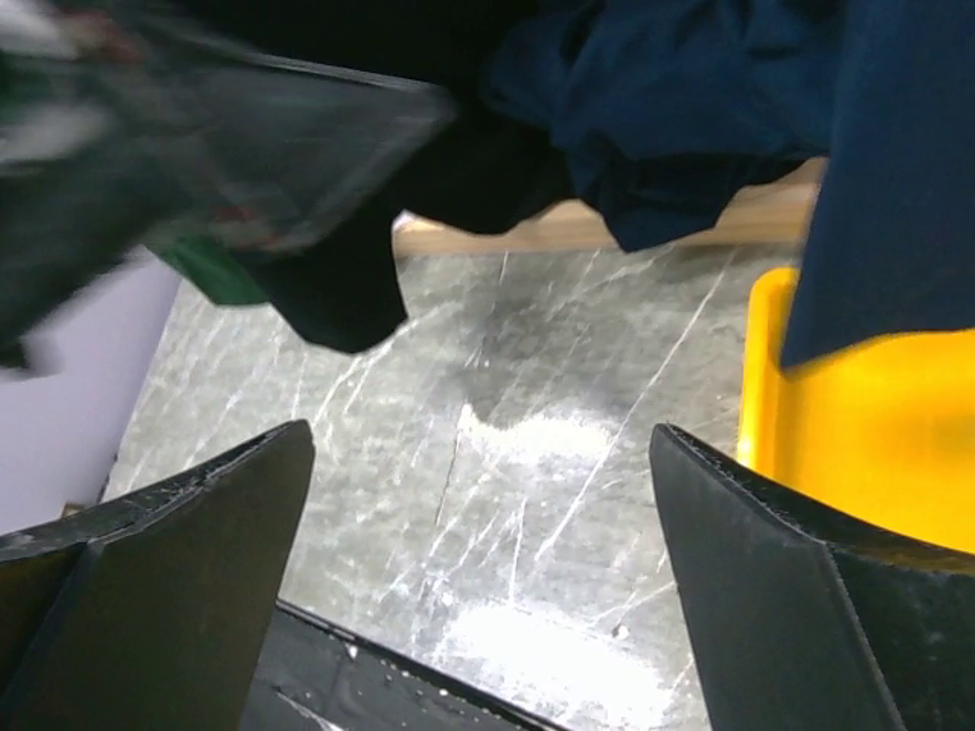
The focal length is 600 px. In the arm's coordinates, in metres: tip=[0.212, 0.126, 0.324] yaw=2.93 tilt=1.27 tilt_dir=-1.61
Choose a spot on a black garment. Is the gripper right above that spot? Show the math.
Black garment: at (492, 171)
Where the gripper would land: (715, 528)
Offset right in the picture: about -0.133 m
Offset up in the picture: about 0.289 m
Picture right, in the arm's axes = (cos(yaw), sin(yaw)) = (cos(2.93), sin(2.93)) = (-0.978, 0.210)
Picture up, in the arm's axes = (-sin(yaw), cos(yaw)) = (-0.210, -0.978)
Move = offset right * picture right + offset up * picture up = -0.133 * (-0.978, 0.210) + 0.289 * (-0.210, -0.978) = (0.069, -0.311) m
Target = tip + move = (0.212, 0.126) + (0.069, -0.311) = (0.281, -0.185) m
Distance to move = sqrt(0.069^2 + (-0.311)^2) = 0.319 m
Lined up (within 0.02 m)? 0.319 >= 0.02, so no
